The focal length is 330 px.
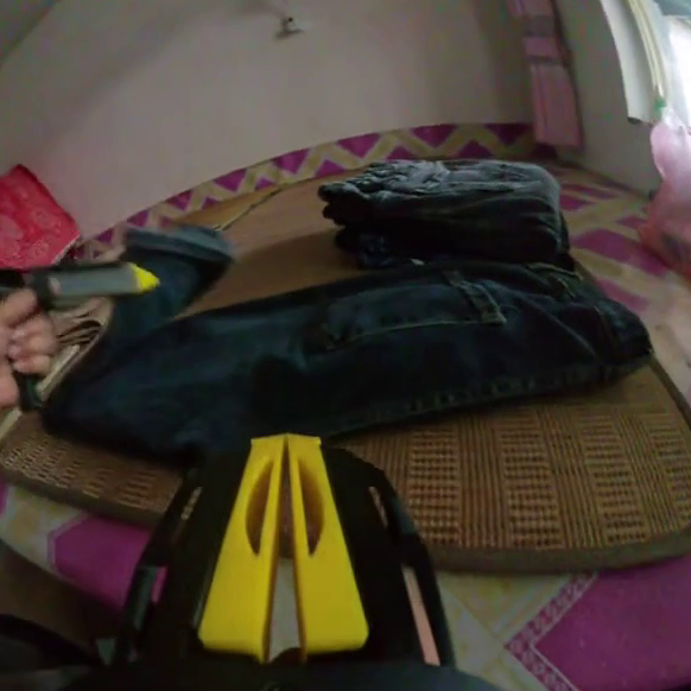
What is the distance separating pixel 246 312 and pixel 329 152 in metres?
2.050

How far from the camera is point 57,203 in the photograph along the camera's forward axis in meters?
2.510

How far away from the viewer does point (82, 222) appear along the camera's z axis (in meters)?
2.685

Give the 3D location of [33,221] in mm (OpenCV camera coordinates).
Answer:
(-2827, -1463, 2274)

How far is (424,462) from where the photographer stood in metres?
0.271

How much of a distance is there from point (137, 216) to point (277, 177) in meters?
1.432

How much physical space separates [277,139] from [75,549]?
2653 mm

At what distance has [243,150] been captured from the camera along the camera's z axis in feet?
7.590

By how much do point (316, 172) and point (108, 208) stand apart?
79.64 inches

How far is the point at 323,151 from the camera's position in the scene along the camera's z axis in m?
2.182

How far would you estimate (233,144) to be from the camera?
90.32 inches

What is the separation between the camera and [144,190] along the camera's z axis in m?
2.530

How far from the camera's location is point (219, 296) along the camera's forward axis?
0.728 m

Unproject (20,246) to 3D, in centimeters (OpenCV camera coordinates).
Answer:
(-285.3, -118.5, 214.4)

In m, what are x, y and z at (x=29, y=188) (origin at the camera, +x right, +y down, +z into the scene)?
(-2.915, -1.863, 2.239)

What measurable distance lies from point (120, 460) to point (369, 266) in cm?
54.5

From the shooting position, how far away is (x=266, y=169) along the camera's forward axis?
7.546 ft
